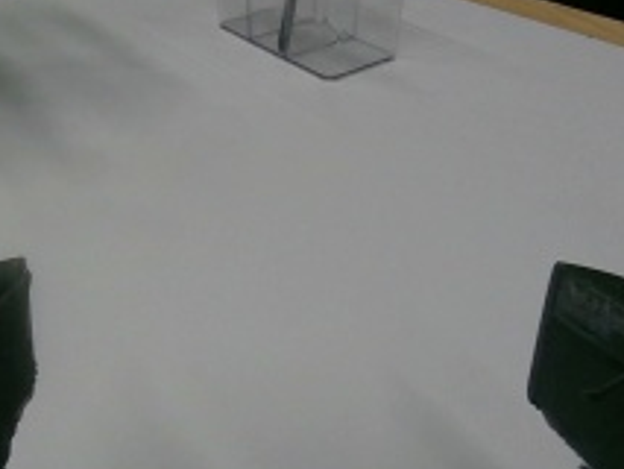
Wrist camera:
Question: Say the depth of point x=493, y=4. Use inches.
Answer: Estimated at 20.3 in.

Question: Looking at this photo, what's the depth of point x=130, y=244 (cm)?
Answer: It's roughly 27.3 cm from the lens.

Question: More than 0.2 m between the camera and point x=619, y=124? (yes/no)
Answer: Yes

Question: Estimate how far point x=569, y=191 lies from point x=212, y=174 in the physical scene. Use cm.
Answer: 16.8 cm or so.

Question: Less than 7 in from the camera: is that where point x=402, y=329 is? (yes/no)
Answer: No

